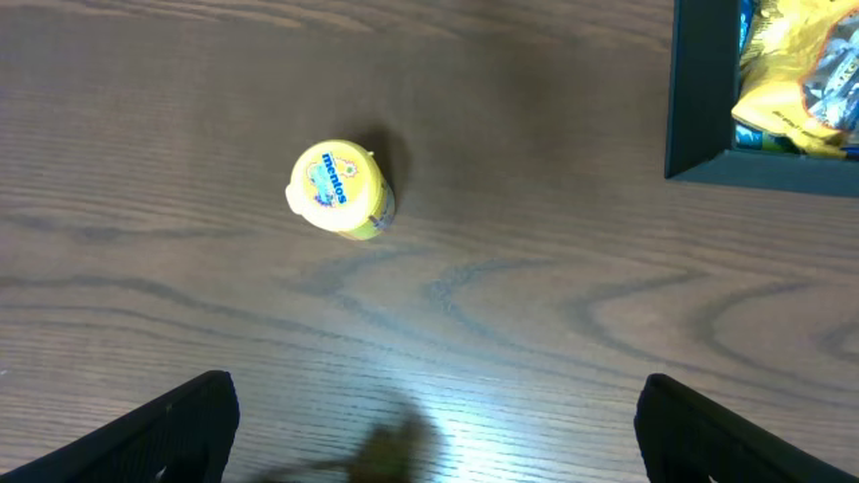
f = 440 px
Query: In the direction the gripper is pointing, how far off is the small yellow mint tub at pixel <338, 189>? (Unit: mm) No need to be exact.
Result: Around 178 millimetres forward.
Query: How far must I translate sideways so my jaws align with the small yellow mint tub at pixel <338, 189>? (Unit: mm) No need to be exact.
Result: Approximately 56 millimetres left.
